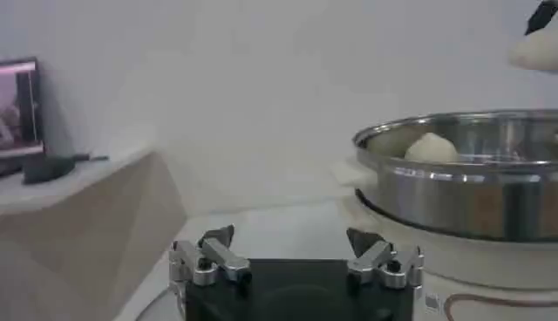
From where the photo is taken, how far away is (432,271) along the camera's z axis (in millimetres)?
305

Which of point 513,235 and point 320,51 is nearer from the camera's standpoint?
point 513,235

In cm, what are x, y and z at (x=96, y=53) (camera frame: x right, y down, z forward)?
(-43.6, -25.8, 68.8)

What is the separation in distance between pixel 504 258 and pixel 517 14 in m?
0.590

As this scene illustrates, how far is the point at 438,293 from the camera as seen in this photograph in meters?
0.305

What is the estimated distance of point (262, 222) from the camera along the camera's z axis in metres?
0.687

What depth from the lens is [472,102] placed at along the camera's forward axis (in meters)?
0.651

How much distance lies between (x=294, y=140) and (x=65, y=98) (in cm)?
59.0

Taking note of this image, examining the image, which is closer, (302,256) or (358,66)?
(302,256)

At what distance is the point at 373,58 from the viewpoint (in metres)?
0.643

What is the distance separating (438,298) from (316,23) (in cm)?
56.2

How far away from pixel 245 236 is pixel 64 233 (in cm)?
59.1

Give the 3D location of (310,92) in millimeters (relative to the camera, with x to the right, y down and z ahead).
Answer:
(79, -162, 676)

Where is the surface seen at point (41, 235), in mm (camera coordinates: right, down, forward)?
(-700, 220, 847)

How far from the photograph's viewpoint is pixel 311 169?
2.394 feet

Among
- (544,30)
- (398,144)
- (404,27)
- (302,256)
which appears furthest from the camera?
(404,27)

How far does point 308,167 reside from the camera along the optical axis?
729mm

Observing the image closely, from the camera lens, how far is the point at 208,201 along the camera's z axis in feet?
2.553

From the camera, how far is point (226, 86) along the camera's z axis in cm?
68.7

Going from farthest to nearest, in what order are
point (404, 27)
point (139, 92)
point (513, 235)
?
1. point (139, 92)
2. point (404, 27)
3. point (513, 235)

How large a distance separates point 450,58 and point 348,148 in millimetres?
295

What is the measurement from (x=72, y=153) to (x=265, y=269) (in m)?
0.835

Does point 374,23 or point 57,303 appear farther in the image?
point 57,303
